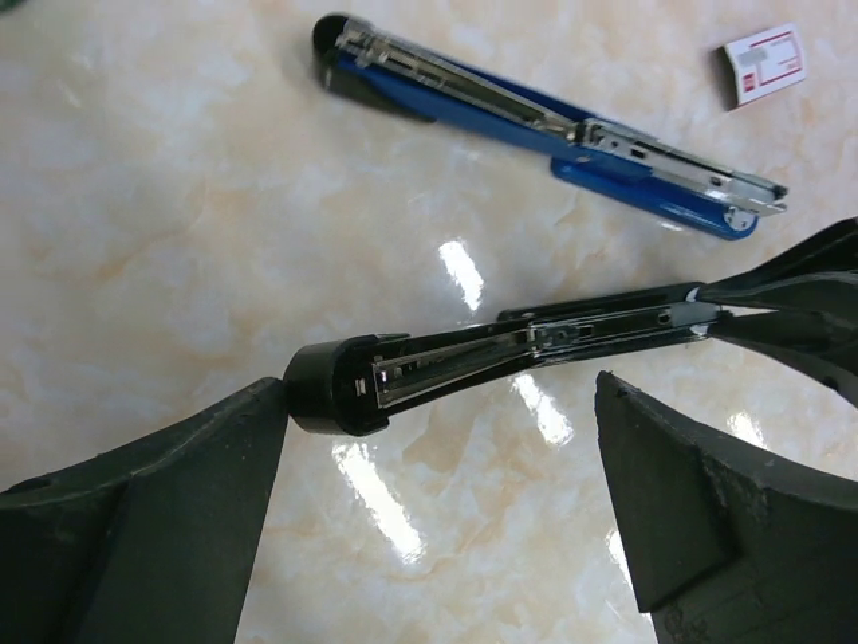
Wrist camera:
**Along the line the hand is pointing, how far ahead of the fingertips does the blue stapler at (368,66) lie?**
6.2in

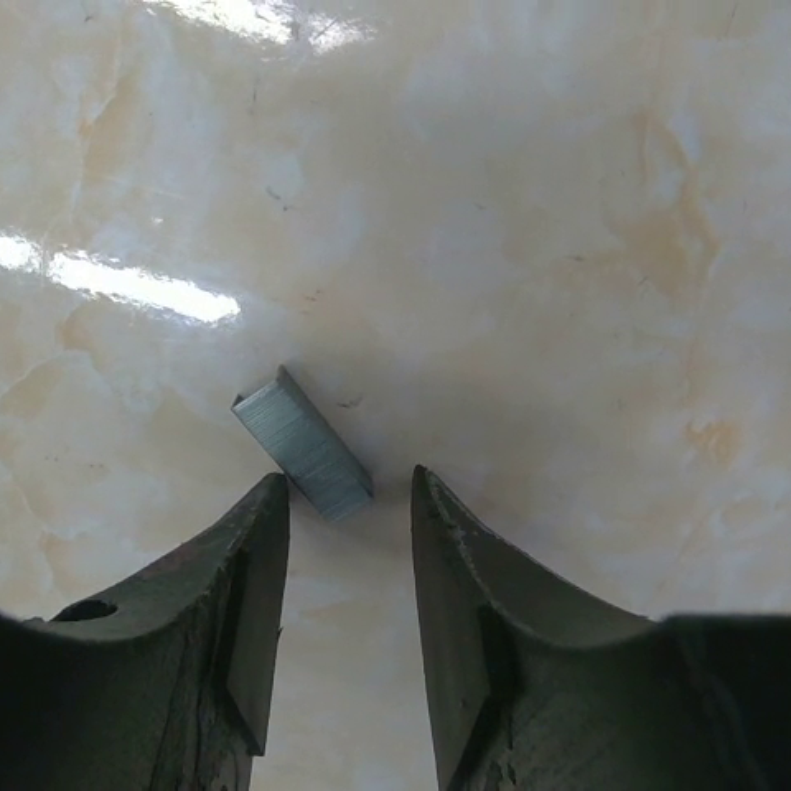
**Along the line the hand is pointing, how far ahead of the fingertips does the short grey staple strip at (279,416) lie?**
0.3in

